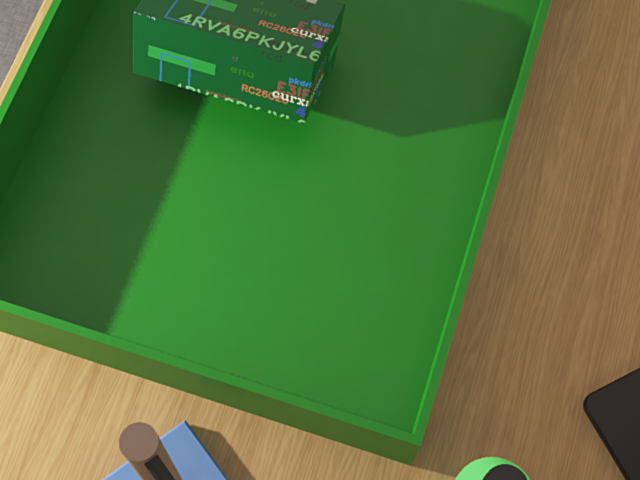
Prompt: In three-dimensional space, how far apart are the box near column 241, row 49 and the surface at column 496, row 39? (Unit: cm) Answer in JSON.
Response: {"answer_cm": 25.2}

Prompt: camera to the box near column 241, row 49 distance pls
(Unit: cm) Answer in JSON.
Response: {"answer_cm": 90.2}

Prompt: If I'm looking through this camera, how far away is the surface at column 496, row 39? (Unit: cm) Answer in JSON.
Response: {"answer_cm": 101.2}

Prompt: need distance the surface at column 437, row 10 to the surface at column 496, row 129
(Unit: cm) Answer in JSON.
Response: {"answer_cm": 13.2}

Prompt: In this picture, how far from the camera is the surface at column 437, row 10? (Unit: cm) Answer in JSON.
Response: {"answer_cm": 102.3}

Prompt: From the camera, how far is the surface at column 28, row 155? (Unit: cm) Answer in JSON.
Response: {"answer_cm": 96.0}

Prompt: I need the actual distance from the surface at column 310, row 172 to the surface at column 33, row 10, not the on-screen one. (Unit: cm) Answer in JSON.
Response: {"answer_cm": 131.7}

Prompt: Give me the depth of the surface at column 292, row 237. (Unit: cm) Answer in JSON.
Response: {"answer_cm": 93.5}

